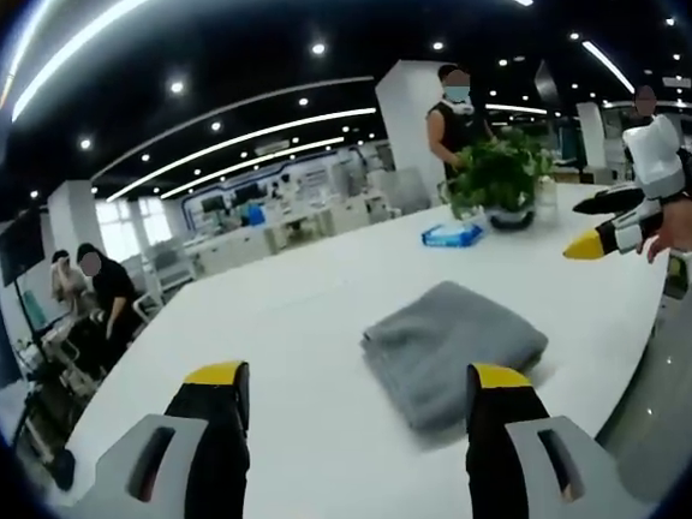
Query: Work out how much farther the spot at pixel (291,47) lies from the camera than the spot at pixel (173,326) does. No need to be exact. Don't use digits.
Result: One hundred seventy-four centimetres
Query: Which would the camera see as farther away: the spot at pixel (446,461) or the spot at pixel (156,168)?
Result: The spot at pixel (156,168)
Query: How much greater is the camera distance to the spot at pixel (197,154) than to the spot at pixel (529,220)? No need to be exact. Don't use digits.
Result: Three hundred forty-four centimetres
